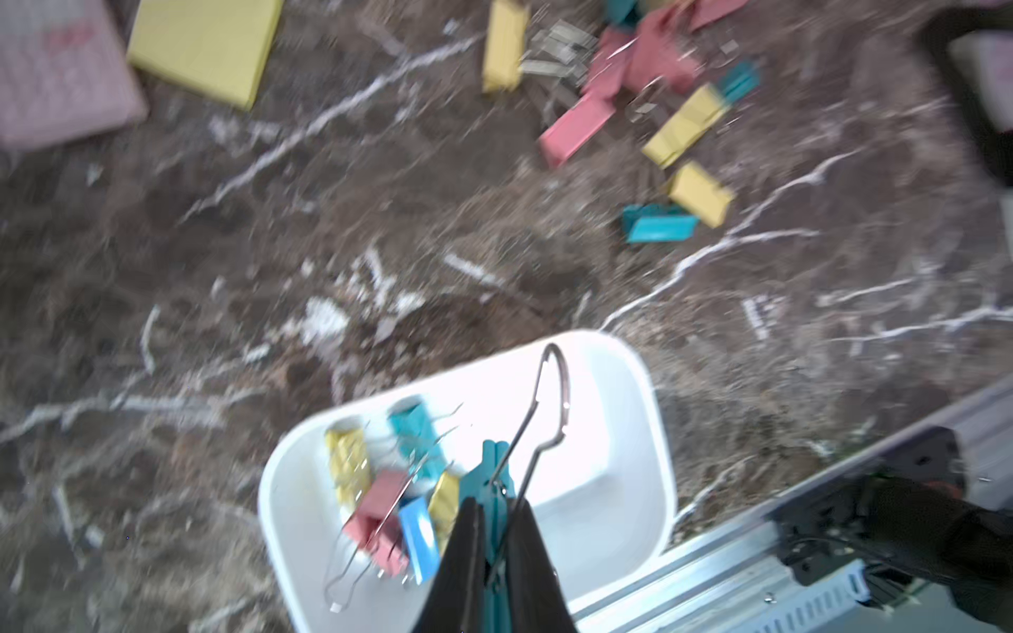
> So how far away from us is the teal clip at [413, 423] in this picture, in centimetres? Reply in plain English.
25.2 cm.
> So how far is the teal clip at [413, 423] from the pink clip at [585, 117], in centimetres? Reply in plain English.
~24.8 cm
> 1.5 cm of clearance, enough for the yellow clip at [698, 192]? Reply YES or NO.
NO
